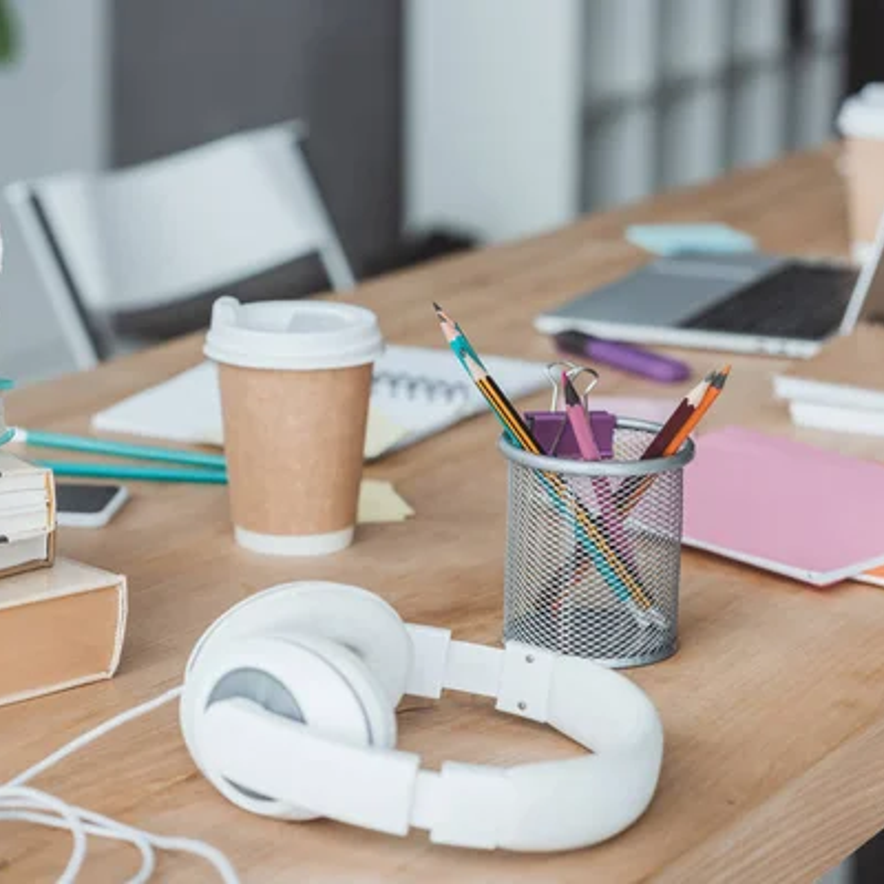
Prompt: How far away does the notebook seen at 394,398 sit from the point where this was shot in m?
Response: 1.66

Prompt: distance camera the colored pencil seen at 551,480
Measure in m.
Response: 1.26

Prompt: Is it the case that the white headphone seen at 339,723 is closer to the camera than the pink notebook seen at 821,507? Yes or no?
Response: yes

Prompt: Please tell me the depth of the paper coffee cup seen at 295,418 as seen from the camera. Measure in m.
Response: 1.36

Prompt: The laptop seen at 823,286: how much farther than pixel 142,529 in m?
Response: 0.51

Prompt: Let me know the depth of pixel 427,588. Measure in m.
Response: 1.38

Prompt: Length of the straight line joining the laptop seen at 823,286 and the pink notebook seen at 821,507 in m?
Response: 0.51

